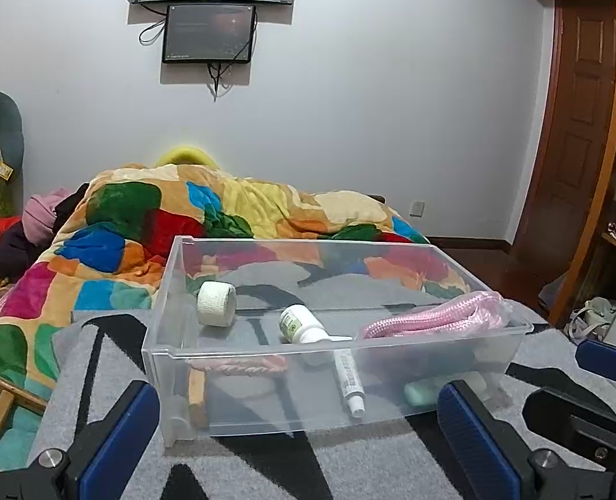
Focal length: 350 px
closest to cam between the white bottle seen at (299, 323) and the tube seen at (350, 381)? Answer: the tube
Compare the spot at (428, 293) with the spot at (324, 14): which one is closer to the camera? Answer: the spot at (428, 293)
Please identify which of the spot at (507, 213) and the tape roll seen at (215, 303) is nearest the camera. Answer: the tape roll seen at (215, 303)
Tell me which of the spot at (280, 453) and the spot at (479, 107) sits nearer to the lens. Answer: the spot at (280, 453)
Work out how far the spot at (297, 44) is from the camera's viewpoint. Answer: roughly 1.491 meters
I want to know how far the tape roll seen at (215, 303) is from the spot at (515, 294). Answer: roughly 1.950 meters
